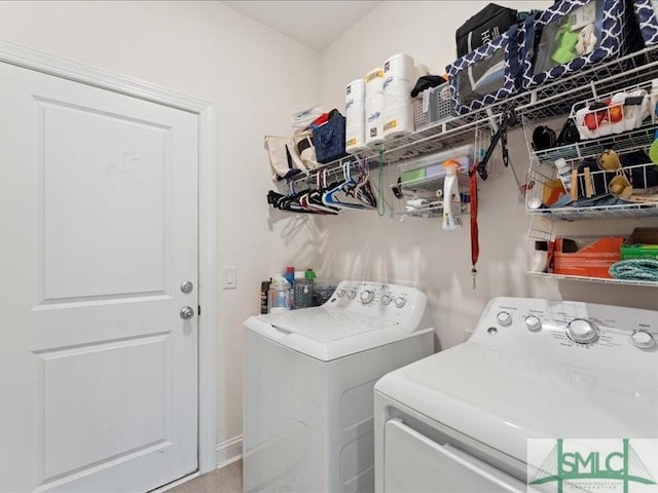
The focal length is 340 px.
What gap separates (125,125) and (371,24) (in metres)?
1.55

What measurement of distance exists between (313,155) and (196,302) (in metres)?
1.08

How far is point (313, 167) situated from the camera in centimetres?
201

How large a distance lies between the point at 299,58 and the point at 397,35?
77 cm

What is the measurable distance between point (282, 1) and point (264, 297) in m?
1.78

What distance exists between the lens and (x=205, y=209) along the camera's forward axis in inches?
75.5

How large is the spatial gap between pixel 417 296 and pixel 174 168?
1.45 metres

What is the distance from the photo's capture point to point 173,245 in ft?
6.00

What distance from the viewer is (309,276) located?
2184 millimetres

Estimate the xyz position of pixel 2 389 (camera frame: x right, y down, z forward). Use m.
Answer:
(-1.37, 0.60, 1.41)

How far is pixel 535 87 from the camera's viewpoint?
1.03 meters

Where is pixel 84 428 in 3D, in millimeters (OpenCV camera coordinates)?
(-1151, 860, 1583)

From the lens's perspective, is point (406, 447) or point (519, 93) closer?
point (406, 447)

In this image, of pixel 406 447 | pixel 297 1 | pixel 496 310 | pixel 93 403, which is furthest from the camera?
pixel 297 1

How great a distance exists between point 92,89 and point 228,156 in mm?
705

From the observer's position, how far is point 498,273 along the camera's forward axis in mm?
1465

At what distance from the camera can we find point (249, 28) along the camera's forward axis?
2.13m

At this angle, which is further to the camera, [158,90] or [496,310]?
[158,90]

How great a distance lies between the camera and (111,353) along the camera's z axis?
1657mm

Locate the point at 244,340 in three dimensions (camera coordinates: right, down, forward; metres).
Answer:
(-0.41, 0.46, 1.64)

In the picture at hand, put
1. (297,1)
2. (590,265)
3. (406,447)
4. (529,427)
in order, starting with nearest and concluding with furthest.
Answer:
(529,427), (406,447), (590,265), (297,1)

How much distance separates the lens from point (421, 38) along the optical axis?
1.78 m

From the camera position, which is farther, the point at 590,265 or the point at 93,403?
the point at 93,403
